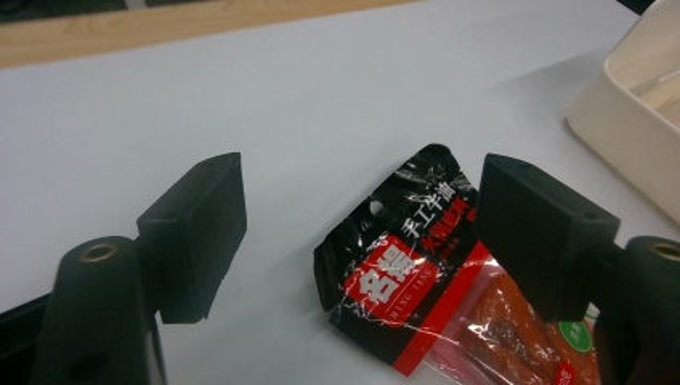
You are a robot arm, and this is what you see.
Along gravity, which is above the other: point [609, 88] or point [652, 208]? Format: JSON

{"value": "point [609, 88]"}

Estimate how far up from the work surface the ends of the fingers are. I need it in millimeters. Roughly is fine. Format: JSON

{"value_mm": 80}

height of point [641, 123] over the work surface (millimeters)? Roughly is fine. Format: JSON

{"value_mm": 44}

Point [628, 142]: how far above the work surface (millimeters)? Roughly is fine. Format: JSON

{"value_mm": 29}

